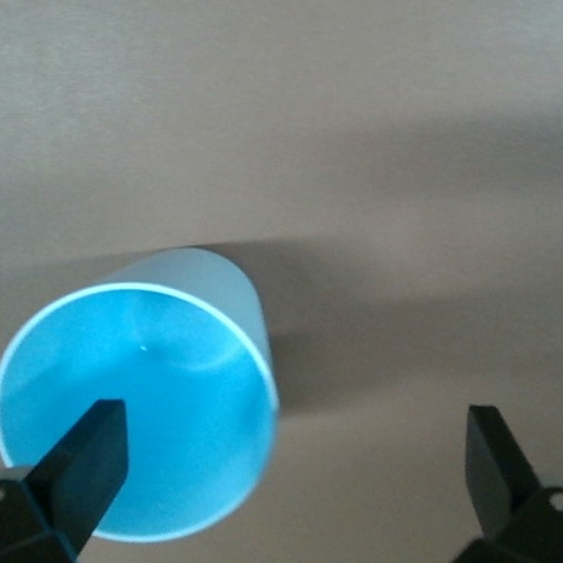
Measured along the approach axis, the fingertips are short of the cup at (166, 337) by 75mm.
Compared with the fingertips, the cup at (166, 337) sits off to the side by 59mm to the left.
